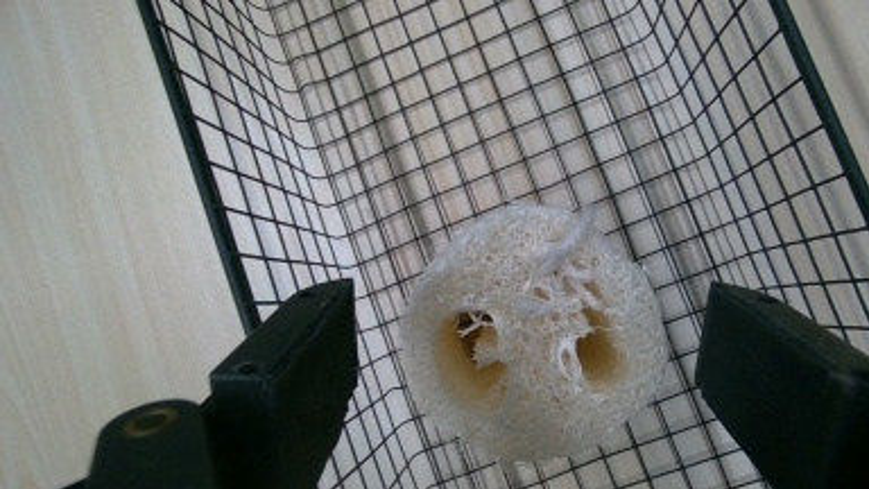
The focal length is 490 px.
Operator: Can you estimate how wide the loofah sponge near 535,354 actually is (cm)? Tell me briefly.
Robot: Edge to edge, the loofah sponge near 535,354 spans 5.8 centimeters.
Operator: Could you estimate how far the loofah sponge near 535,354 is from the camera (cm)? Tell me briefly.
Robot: The loofah sponge near 535,354 lies at roughly 11.3 centimeters from the camera.
